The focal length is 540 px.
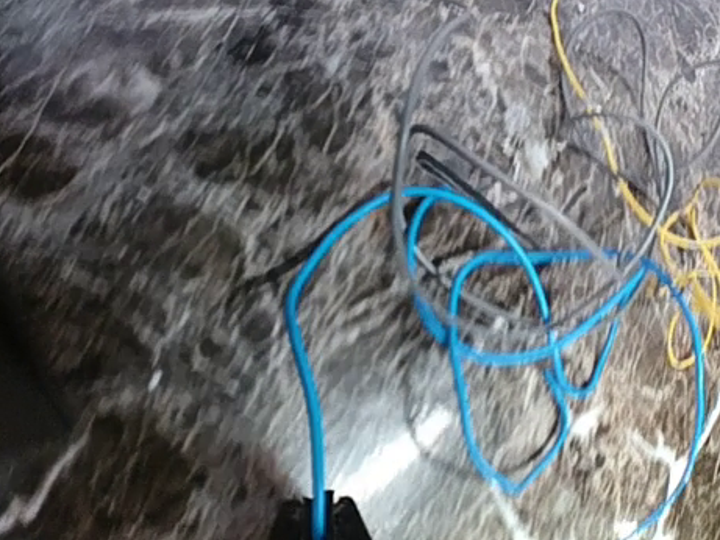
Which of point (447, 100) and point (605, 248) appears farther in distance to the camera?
point (605, 248)

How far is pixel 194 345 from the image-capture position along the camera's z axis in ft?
0.33

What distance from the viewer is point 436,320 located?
127 millimetres

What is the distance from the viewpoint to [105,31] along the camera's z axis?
0.10 m

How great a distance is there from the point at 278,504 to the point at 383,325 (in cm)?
4.6

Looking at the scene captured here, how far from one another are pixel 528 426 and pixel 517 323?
0.093ft

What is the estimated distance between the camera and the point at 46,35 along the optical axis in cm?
9.3

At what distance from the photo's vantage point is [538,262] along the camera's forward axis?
14.4cm

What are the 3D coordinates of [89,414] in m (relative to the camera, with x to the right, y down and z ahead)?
(-0.051, 0.028, 0.090)

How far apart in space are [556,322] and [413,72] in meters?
0.08

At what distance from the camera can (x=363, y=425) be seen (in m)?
0.12

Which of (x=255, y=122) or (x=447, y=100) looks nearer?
(x=255, y=122)

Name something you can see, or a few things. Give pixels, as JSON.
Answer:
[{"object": "yellow cable", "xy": [695, 250]}, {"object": "blue cable", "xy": [542, 300]}]

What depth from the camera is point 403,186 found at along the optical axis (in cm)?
12.7

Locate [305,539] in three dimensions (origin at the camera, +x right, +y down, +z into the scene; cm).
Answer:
(-0.8, 4.6, 8.3)

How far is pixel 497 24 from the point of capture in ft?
0.50

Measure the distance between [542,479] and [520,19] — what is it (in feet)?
0.46

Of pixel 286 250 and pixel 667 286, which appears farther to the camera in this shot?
pixel 667 286
